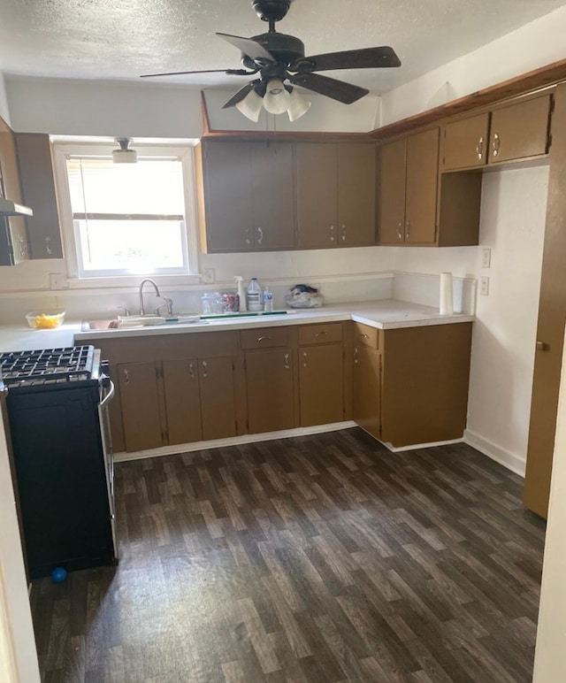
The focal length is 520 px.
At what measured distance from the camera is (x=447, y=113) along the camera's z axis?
310 centimetres

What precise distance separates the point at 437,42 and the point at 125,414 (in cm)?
294

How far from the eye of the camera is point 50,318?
11.4 ft

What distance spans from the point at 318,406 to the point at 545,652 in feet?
9.62

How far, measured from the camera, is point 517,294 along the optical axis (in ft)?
10.3

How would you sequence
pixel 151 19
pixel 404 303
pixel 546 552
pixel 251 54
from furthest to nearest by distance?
pixel 404 303
pixel 151 19
pixel 251 54
pixel 546 552

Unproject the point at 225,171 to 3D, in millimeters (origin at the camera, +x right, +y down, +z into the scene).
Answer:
(-413, -1213, 3693)

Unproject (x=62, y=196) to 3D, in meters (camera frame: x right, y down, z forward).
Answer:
(-1.58, -1.04, 3.72)

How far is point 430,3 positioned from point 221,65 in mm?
1284

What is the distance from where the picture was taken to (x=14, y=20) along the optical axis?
2.40m

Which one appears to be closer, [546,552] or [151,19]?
[546,552]

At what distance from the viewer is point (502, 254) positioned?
10.6 ft

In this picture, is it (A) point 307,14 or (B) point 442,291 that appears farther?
(B) point 442,291

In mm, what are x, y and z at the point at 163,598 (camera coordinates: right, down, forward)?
(-515, 1103, 2227)

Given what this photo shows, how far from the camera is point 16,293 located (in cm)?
364

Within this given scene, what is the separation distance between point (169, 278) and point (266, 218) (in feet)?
2.85

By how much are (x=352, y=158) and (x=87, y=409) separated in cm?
271

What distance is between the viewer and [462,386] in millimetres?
3637

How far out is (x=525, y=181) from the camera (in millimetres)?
3016

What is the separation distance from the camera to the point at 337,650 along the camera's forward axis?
6.33 ft

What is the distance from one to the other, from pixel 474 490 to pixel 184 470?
181 cm

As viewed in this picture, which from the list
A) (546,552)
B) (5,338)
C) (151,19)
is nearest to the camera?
(546,552)

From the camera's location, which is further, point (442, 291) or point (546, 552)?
point (442, 291)
